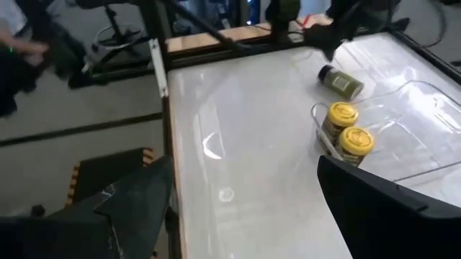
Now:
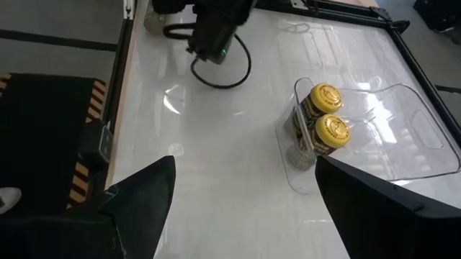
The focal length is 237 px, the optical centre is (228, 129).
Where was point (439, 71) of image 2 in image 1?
out of view
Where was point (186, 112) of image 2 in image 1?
[226, 155]
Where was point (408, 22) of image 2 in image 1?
[406, 19]
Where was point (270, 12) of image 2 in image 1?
[276, 52]
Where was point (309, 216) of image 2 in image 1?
hidden
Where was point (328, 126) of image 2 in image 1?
[350, 138]
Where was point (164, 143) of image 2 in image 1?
[214, 190]
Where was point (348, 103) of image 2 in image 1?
[369, 110]
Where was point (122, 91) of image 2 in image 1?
[173, 153]
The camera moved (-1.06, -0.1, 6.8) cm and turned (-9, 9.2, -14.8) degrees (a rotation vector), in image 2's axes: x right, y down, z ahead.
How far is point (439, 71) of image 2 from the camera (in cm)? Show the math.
Same point in image 1: out of view, so can't triangulate
Depth by eye ≈ 240.2 cm
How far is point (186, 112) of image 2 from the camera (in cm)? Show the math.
Same point in image 1: (226, 155)
Lens distortion: small
With the camera's turn undone = (226, 155) rotated by (9, -9.2, 14.8) degrees = (186, 112)
Shift in x = 186 - 186 = 0 px, too small to triangulate
Depth by eye ≈ 41.9 cm
